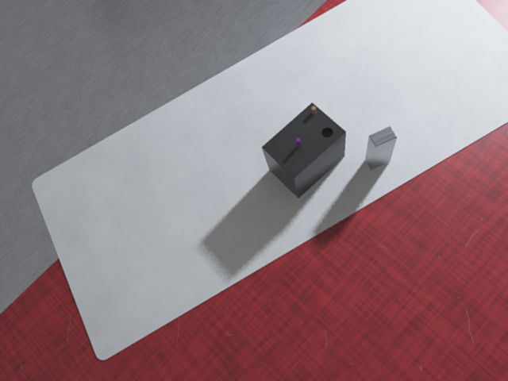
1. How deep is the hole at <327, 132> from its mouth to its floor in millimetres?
~8 mm
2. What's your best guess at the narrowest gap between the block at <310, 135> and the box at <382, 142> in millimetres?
~25 mm
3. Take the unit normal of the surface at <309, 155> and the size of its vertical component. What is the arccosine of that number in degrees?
~0°
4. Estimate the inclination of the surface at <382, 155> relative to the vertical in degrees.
~0°
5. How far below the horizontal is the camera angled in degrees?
~68°
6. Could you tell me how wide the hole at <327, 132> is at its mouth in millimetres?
~13 mm
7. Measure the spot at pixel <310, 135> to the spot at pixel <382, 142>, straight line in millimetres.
~79 mm
